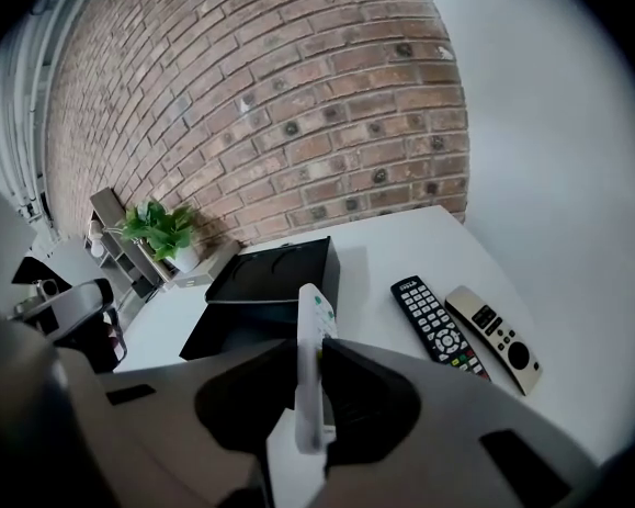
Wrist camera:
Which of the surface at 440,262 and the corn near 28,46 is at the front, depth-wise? I can't see the corn here.
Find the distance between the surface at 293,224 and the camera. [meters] The depth is 0.526 m.
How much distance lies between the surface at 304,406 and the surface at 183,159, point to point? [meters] About 0.673 m.
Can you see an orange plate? Nope.
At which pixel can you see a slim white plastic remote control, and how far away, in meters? 310,319, 0.112 m
